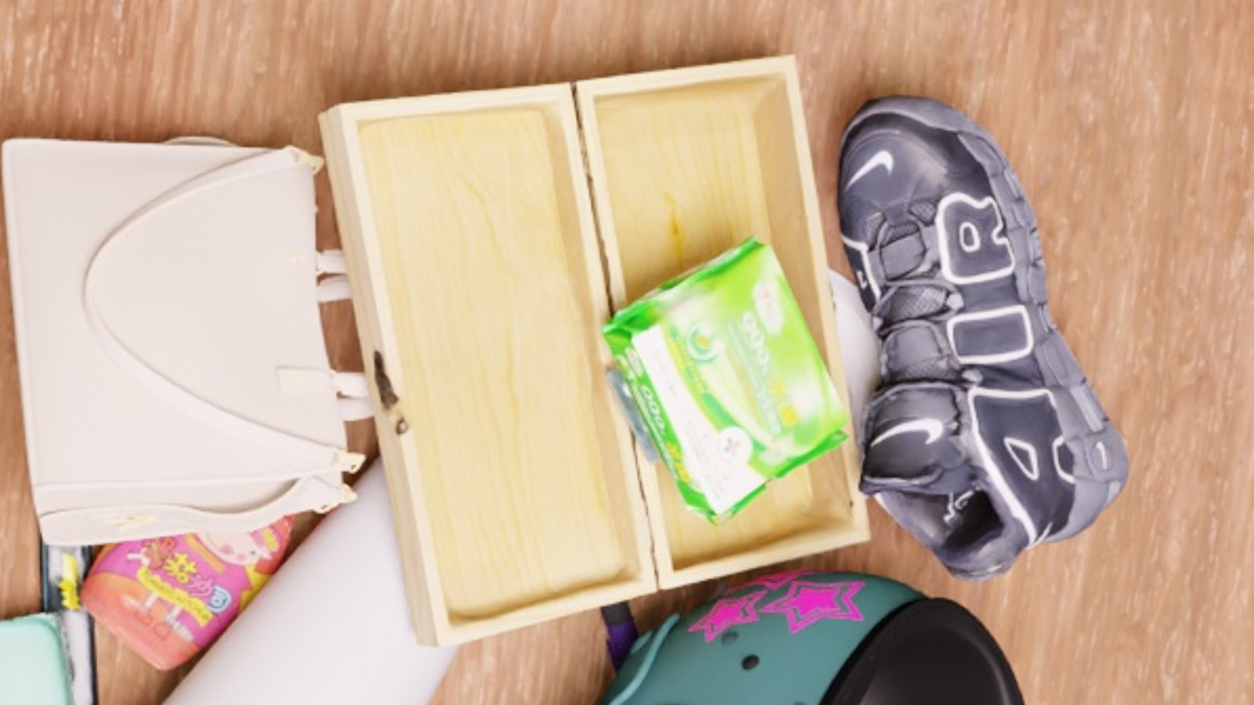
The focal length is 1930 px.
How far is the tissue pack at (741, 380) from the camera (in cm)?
92.3
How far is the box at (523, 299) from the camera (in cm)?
93.3
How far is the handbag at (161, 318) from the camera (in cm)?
91.2
